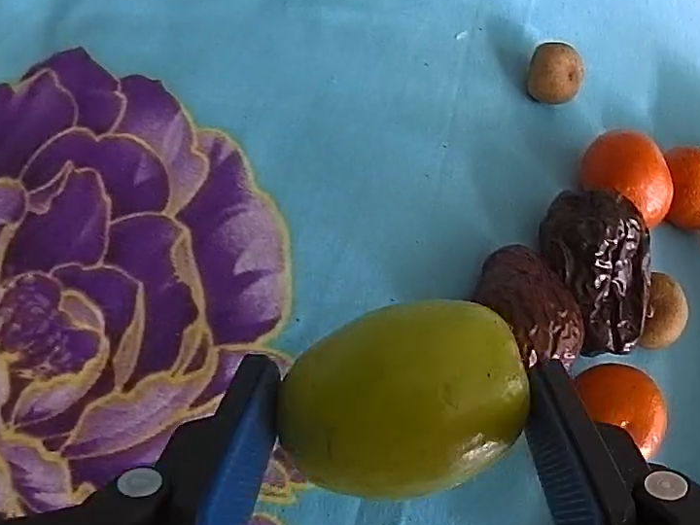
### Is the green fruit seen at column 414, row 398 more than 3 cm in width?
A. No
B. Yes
B.

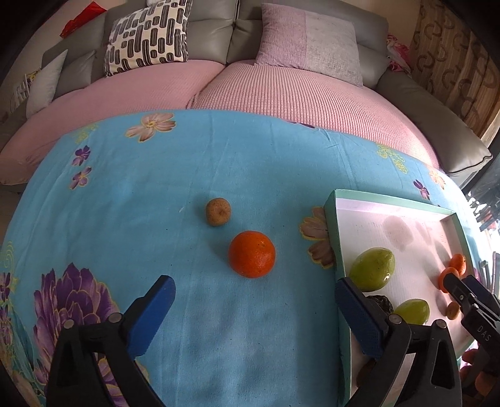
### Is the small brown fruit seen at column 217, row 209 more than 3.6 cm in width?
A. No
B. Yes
A.

